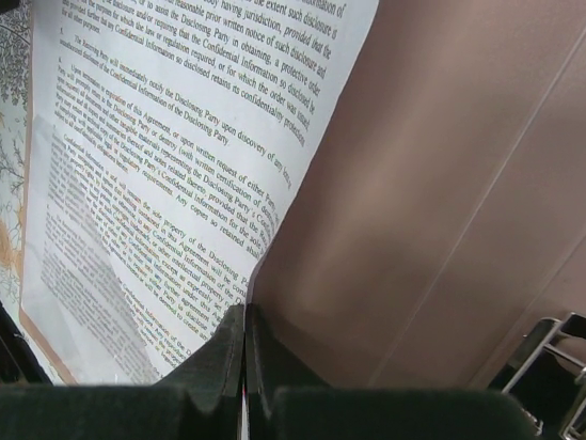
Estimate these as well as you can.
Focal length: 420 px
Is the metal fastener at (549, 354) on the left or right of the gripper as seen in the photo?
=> Right.
